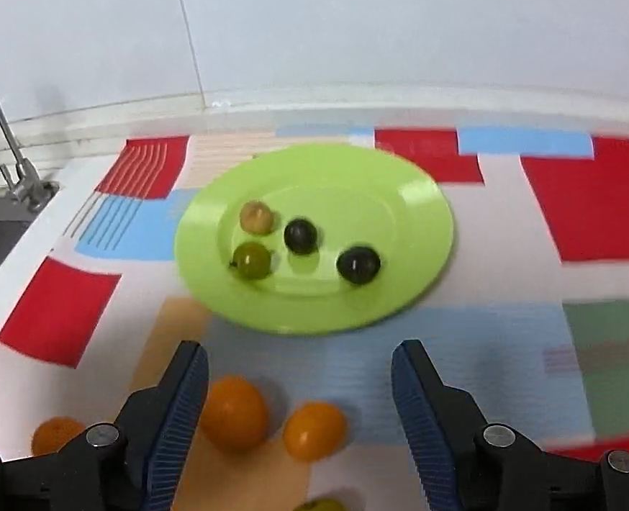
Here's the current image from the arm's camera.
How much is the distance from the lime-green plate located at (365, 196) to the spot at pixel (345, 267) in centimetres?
10.2cm
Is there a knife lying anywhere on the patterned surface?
No, there isn't one.
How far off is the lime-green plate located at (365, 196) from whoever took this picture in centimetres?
37.8cm
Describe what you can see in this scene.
A green oval plate holding four small round fruits sits on a colourful patchwork-patterned surface against a pale wall. Several orange fruits and part of a yellowish-green one lie nearer the camera, around two black gripper fingers. Part of a metal fixture and a sink can be seen at the left edge.
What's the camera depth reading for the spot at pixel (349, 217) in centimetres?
36.2cm
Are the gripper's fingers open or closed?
The gripper's fingers are open, with a wide gap between them.
